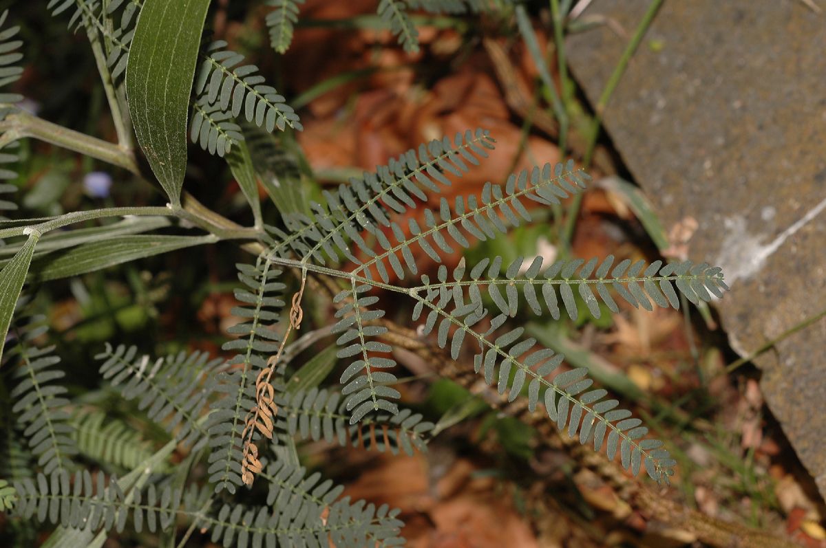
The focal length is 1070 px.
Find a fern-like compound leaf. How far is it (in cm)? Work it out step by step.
Pixel: (244, 370)
Endpoints: (217, 490), (267, 260)
Size in the image = sqrt((267 - 217)^2 + (490 - 260)^2) = 235 px
True size ≈ 5.3 cm
Distance from the camera = focal length * true size / size in the image = 1070 * 5.3 / 235 = 24.1 cm
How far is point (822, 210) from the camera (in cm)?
29.7
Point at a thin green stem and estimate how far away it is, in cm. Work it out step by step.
Pixel: (109, 90)
Endpoints: (84, 17), (127, 151)
Size in the image = sqrt((127 - 84)^2 + (151 - 17)^2) = 141 px
True size ≈ 3.4 cm
Distance from the camera = focal length * true size / size in the image = 1070 * 3.4 / 141 = 25.8 cm
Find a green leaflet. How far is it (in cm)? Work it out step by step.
Pixel: (108, 254)
Endpoints: (32, 270), (215, 237)
Size in the image = sqrt((215 - 32)^2 + (270 - 237)^2) = 186 px
True size ≈ 4.6 cm
Distance from the camera = focal length * true size / size in the image = 1070 * 4.6 / 186 = 26.5 cm
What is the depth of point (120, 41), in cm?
24.6
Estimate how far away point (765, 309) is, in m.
0.303
